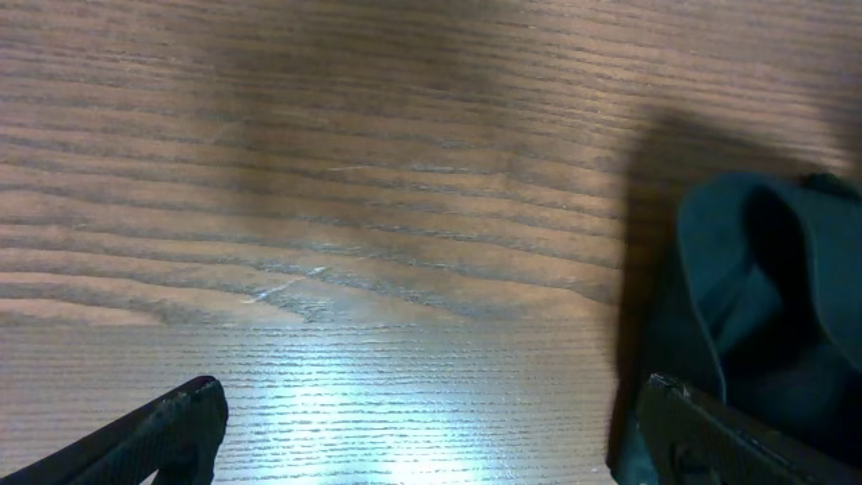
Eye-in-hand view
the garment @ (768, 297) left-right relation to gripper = right
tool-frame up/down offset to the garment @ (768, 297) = down 2.1 in
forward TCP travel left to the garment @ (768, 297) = 4.7 in
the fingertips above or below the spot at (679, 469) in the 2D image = above
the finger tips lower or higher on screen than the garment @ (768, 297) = lower
